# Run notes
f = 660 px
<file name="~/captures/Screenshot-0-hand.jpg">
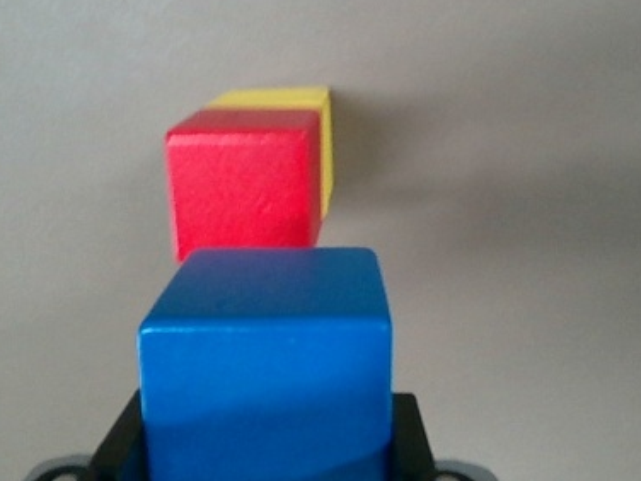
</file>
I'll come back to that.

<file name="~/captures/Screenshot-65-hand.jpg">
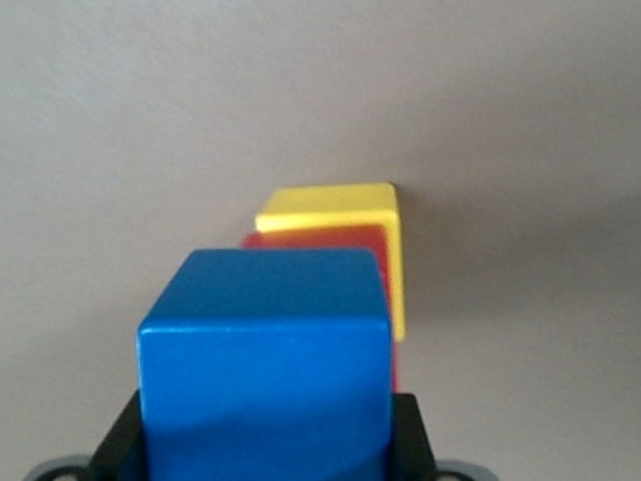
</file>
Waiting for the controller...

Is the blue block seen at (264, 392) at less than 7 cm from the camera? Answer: No
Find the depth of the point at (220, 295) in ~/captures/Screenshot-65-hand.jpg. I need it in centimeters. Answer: 14.5 cm, roughly.
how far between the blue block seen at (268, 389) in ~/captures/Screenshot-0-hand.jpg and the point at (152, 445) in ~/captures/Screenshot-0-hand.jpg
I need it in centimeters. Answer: Close to 2.6 cm.
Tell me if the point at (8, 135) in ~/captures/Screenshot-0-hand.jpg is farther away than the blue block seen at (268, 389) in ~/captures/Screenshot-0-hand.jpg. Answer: Yes
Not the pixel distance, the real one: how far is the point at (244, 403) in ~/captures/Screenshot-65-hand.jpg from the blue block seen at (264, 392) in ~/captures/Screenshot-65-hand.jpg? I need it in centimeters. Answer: Somewhere around 0.5 cm.
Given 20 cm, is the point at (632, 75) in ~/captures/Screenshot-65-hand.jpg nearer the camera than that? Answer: No
